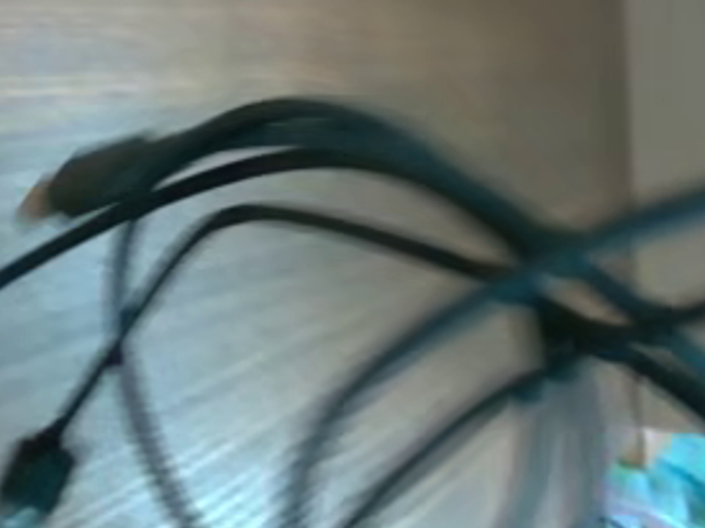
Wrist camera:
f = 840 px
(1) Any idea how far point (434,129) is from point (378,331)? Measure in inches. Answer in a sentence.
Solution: The actual distance between point (434,129) and point (378,331) is close to 5.3 in.
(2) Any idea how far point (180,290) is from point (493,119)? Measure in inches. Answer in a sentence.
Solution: The actual distance between point (180,290) and point (493,119) is close to 12.7 in.
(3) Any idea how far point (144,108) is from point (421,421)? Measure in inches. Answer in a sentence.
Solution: The actual distance between point (144,108) and point (421,421) is close to 10.9 in.
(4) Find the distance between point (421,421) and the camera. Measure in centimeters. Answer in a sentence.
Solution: Point (421,421) appears at a camera distance of 51.8 cm.
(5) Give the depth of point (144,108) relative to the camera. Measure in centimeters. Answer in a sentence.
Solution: The estimated depth of point (144,108) from the camera is 32.8 cm.
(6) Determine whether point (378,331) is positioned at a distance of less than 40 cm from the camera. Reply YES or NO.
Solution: NO
